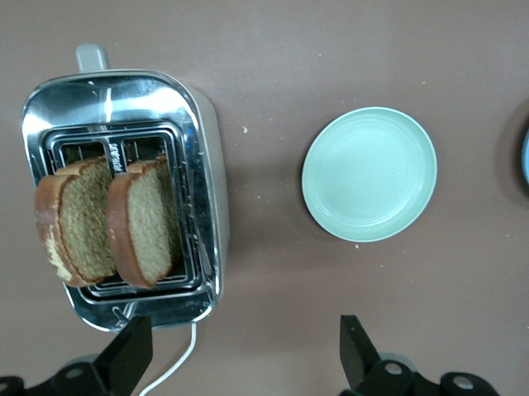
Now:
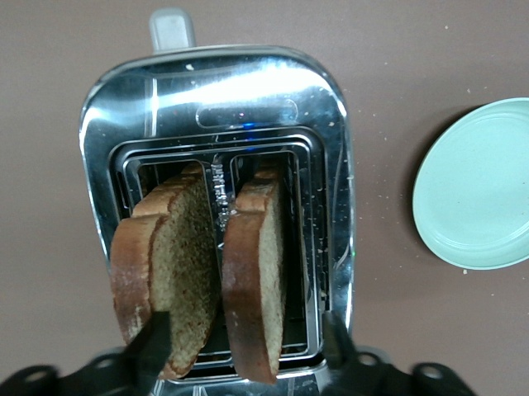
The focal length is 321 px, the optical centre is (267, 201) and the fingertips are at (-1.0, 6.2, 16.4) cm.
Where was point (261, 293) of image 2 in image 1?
[130, 219]
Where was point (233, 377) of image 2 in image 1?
[135, 298]
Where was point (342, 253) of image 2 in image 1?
[202, 205]
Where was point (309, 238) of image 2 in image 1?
[178, 195]
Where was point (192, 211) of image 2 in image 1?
[104, 179]
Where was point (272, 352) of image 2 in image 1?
[146, 265]
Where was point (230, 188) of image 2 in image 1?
[122, 160]
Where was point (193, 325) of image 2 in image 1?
[102, 255]
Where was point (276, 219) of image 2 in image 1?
[162, 184]
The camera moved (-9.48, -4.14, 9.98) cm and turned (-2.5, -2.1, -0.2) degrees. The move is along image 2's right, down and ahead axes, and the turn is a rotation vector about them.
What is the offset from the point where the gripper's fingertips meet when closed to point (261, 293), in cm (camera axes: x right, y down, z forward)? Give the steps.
Same point in image 1: (130, 219)
Lens distortion: small
Without the rotation = (130, 219) rotated by (2.5, 2.1, 0.2) degrees = (144, 204)
Disparity in x = 144 - 261 = -117 px
Pixels from centre = 144 - 267 = -123 px
Depth = (focal length × move right - pixels from centre × move ahead) / disparity = (321 × (-9.48) - (-123) × 9.98) / (-117) = (-3043.08 - (-1227.54)) / (-117) = -1815.54 / (-117) = 15.5 cm
Right of the camera = (x - centre x) × depth / focal length = (261 - 267) × 15.5 / 321 = -0.3 cm
Down from the camera = (y - centre y) × depth / focal length = (293 - 201) × 15.5 / 321 = 4.4 cm
From the fingertips = (right, down, depth) - fingertips = (-0.3, 4.4, 15.5) - (-1.0, 6.2, 16.4) = (0.7, -1.8, -0.9) cm
Would closing now pinch that exact spot? no
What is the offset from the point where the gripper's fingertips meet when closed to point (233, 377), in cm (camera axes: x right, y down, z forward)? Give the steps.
Same point in image 1: (135, 298)
Lens distortion: small
Without the rotation = (135, 298) rotated by (2.5, 2.1, 0.2) degrees = (150, 281)
Disparity in y = 281 - 377 = -96 px
Pixels from centre = 281 - 201 = 80 px
Depth = (focal length × move down - pixels from centre × move ahead) / disparity = (321 × (-4.14) - 80 × 9.98) / (-96) = (-1328.94 - 798.4) / (-96) = -2127.34 / (-96) = 22.2 cm
Right of the camera = (x - centre x) × depth / focal length = (233 - 267) × 22.2 / 321 = -2.4 cm
Down from the camera = (y - centre y) × depth / focal length = (377 - 201) × 22.2 / 321 = 12.2 cm
From the fingertips = (right, down, depth) - fingertips = (-2.4, 12.2, 22.2) - (-1.0, 6.2, 16.4) = (-1.4, 6.0, 5.8) cm
Would closing now pinch that exact spot? no
